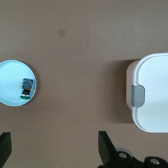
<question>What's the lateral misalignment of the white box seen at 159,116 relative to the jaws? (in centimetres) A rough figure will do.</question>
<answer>right by 29</answer>
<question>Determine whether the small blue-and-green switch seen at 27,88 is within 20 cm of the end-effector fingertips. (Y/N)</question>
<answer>N</answer>
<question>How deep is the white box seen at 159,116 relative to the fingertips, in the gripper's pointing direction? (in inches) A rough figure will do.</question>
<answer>10</answer>
